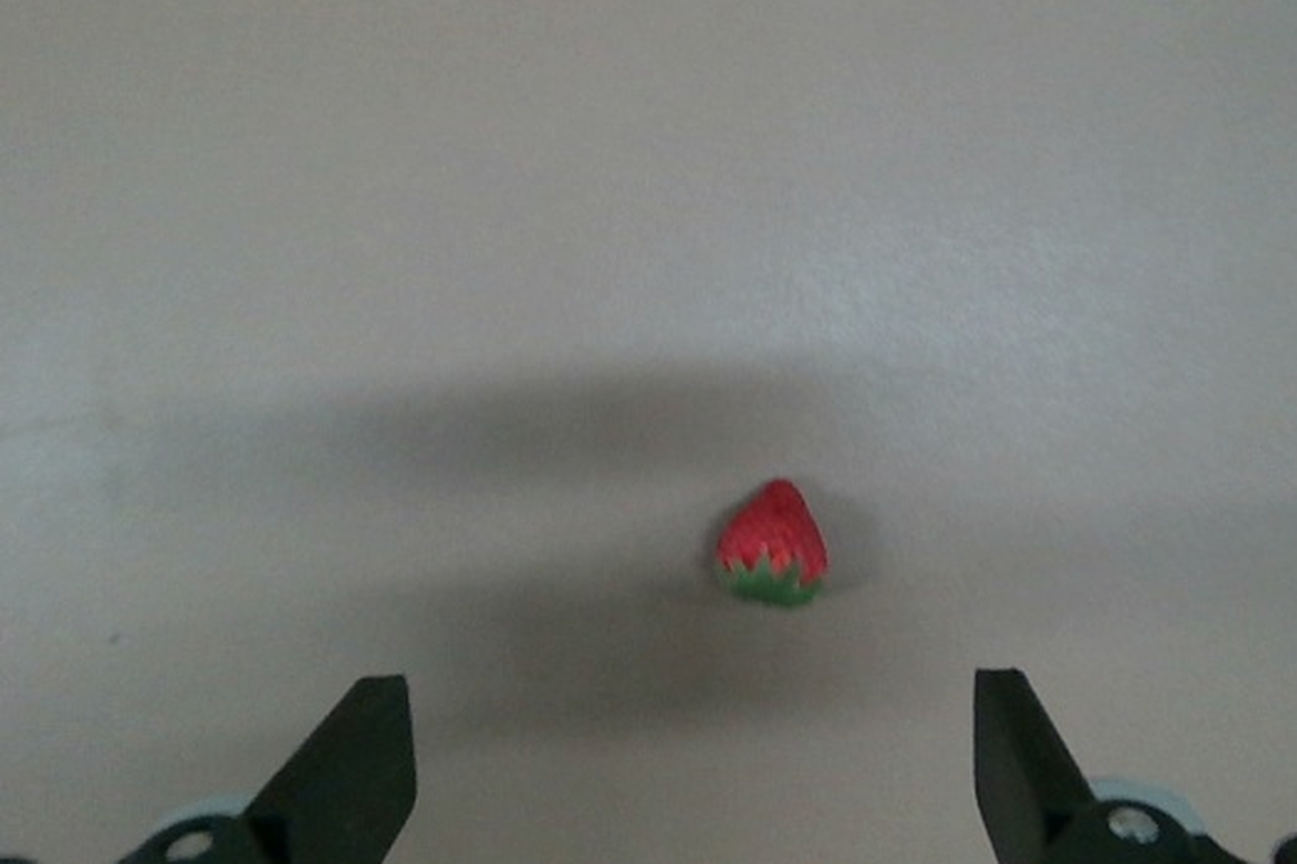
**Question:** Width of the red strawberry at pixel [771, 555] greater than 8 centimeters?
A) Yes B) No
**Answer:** B

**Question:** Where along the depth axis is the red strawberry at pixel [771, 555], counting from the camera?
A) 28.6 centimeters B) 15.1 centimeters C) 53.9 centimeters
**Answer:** A

